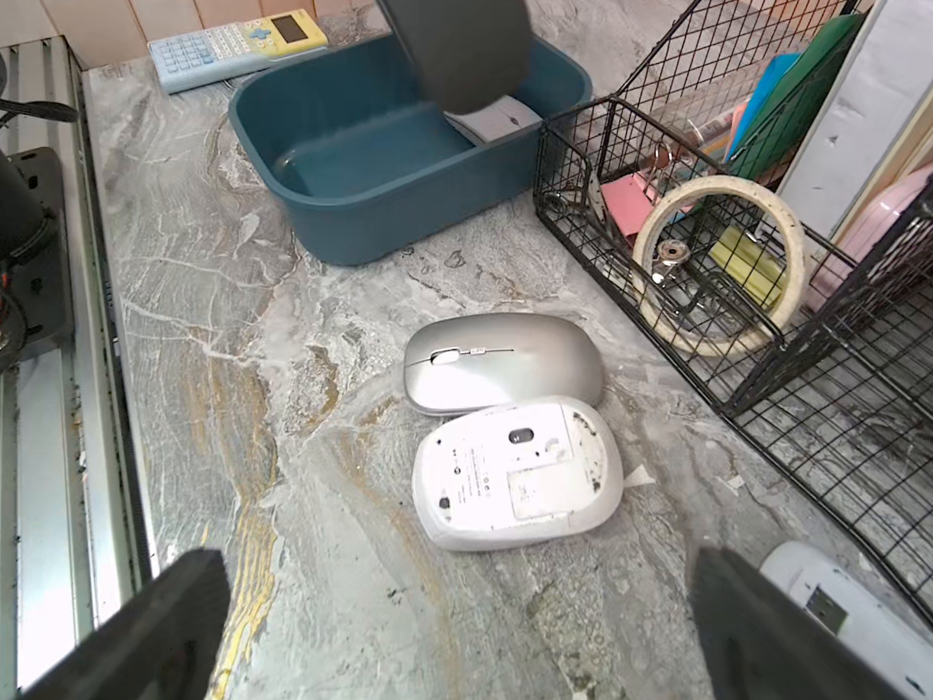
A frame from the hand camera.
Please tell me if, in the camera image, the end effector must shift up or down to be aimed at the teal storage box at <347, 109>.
That's a move up.
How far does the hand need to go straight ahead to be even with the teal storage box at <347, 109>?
Around 375 millimetres to go.
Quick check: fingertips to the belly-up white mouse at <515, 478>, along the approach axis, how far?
111 millimetres ahead.
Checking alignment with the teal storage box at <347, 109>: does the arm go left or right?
left
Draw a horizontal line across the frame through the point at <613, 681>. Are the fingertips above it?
Yes.
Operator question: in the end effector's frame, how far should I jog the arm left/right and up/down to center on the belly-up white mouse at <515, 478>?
The gripper should go 21 millimetres to the right and 92 millimetres down.
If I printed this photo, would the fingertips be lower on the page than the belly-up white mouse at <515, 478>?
Yes.
